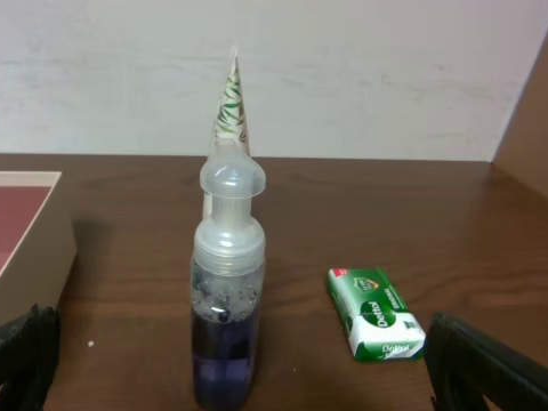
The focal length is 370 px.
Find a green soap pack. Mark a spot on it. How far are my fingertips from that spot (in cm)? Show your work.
Where the fingertips would meet: pixel (240, 340), depth ≈ 9.5 cm
Green soap pack: pixel (385, 332), depth ≈ 28.2 cm
Forward = object depth − fingertip depth = 28.2 − 9.5 = 18.7 cm
Right of the fingertips ≈ 11.0 cm
Down from the fingertips ≈ 6.4 cm
Straight-line distance = √(forward² + right² + down²) = √(18.7² + 11.0² + 6.4²) = 22.6 cm
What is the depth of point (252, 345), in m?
0.231
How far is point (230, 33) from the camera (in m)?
0.521
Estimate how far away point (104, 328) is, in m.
0.302
